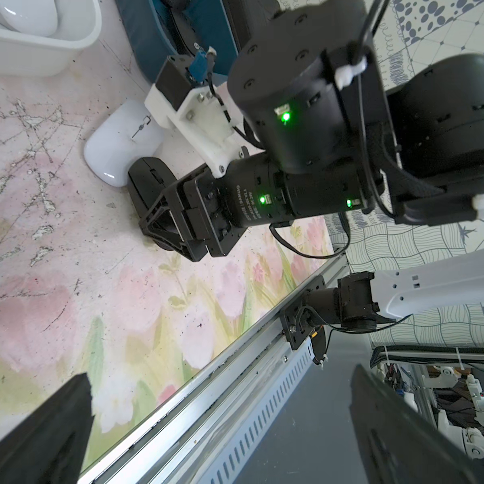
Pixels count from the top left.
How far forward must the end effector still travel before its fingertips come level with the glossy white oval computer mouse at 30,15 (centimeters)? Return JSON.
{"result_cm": 23.6}
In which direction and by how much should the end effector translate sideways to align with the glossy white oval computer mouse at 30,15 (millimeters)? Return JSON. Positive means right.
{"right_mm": -170}
